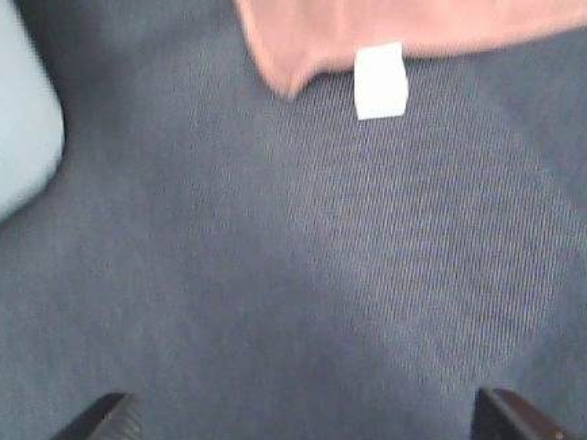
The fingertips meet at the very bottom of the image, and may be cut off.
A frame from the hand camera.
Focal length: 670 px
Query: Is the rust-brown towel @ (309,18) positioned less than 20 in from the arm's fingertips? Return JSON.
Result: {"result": true}
